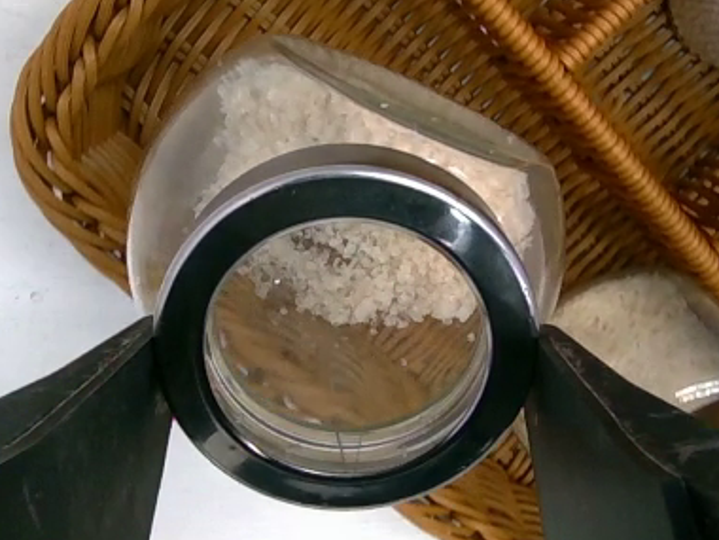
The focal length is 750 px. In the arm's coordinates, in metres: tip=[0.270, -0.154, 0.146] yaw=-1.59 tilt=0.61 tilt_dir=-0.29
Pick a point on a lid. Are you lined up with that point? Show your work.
Lid: pixel (347, 330)
Spot straight below the gripper: (350, 337)
Offset right in the image ≈ -0.001 m
Offset up in the image ≈ 0.003 m
Image right, in the arm's axes = (cos(yaw), sin(yaw)) = (cos(-1.59), sin(-1.59)) = (-0.019, -1.000)
Image up, in the arm's axes = (-sin(yaw), cos(yaw)) = (1.000, -0.019)
Move = offset right × image right + offset up × image up = -0.001 × (-0.019, -1.000) + 0.003 × (1.000, -0.019) = (0.003, 0.001) m
Target = tip + move = (0.270, -0.154) + (0.003, 0.001) = (0.273, -0.153) m
Length of the move = √(0.003² + 0.001²) = 0.003 m
Lined up (within 0.02 m)? 0.003 < 0.02, so yes
